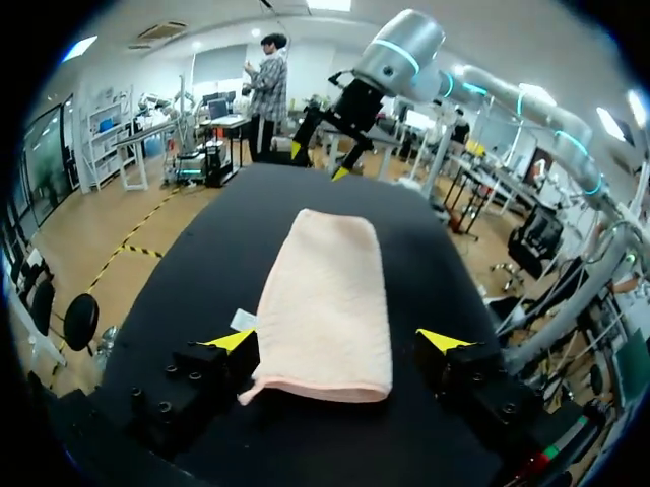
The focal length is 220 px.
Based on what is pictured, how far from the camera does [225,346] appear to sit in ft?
0.261

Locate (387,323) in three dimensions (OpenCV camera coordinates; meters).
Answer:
(0.081, 0.108, 0.302)

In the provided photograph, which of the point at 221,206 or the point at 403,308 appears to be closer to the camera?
the point at 403,308

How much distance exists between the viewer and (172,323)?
0.238 m

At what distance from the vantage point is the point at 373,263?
0.409 m

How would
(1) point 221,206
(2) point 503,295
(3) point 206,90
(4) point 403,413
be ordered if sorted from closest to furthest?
(4) point 403,413
(1) point 221,206
(2) point 503,295
(3) point 206,90

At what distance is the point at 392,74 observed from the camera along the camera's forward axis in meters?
0.246

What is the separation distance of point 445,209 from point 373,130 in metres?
1.358

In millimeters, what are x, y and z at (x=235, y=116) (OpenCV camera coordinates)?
(-1053, -1452, 1801)

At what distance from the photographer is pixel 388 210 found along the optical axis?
600mm

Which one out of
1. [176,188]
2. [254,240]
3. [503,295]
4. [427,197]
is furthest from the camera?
[427,197]

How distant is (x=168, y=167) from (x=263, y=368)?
2.737 m

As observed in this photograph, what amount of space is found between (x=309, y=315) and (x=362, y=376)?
0.400 feet

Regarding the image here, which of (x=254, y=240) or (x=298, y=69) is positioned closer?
(x=254, y=240)

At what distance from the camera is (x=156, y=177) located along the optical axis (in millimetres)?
1990

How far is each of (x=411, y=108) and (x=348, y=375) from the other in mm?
4495

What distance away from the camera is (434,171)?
7.084ft

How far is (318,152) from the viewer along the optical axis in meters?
3.079

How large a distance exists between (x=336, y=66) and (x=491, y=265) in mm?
3587

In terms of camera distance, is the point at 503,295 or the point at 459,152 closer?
the point at 503,295

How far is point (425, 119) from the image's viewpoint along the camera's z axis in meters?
3.079

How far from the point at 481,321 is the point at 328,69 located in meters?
3.804

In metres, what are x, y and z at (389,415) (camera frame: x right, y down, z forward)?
(0.070, 0.206, 0.205)
